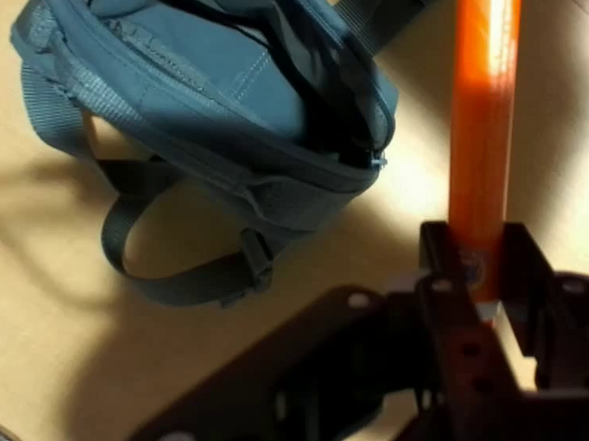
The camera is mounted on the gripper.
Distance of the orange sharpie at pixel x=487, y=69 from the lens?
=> approximately 0.144 m
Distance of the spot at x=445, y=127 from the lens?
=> approximately 0.384 m
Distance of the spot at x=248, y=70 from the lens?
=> approximately 0.399 m
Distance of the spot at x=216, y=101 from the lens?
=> approximately 0.252 m
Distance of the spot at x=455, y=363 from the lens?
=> approximately 0.093 m
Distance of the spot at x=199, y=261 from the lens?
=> approximately 0.421 m
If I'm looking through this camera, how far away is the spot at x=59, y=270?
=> approximately 0.435 m
